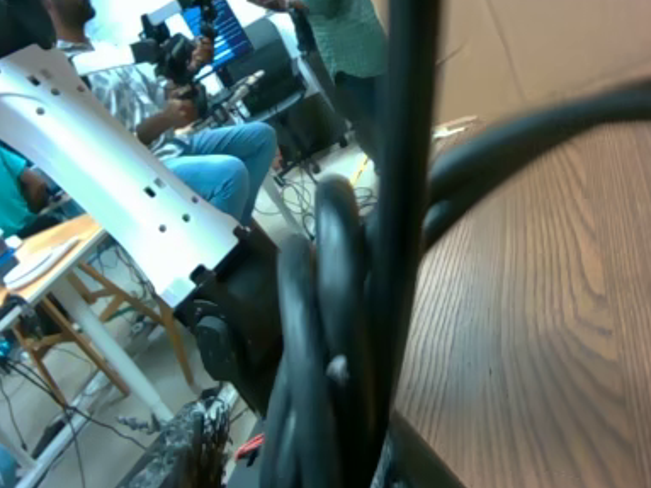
What is the distance between the camera and the spot at (490,371)? (in feet) Reply in plain English.
1.4 ft from the camera.

Pick the farther one: the spot at (350,157) or the spot at (381,470). Reply in plain English.
The spot at (350,157) is more distant.

how far apart the spot at (381,470) and the spot at (29,373)
(in feet) Reply in plain English.
Estimated: 9.9 ft.

What's the length of the vector from the spot at (320,128) to the spot at (490,371)? (in feet) Reply in plain English.
Close to 11.5 ft.

From the camera's point of view, which is nearer: the spot at (29,373) or the spot at (447,238)? Reply in plain English.
The spot at (447,238) is closer to the camera.

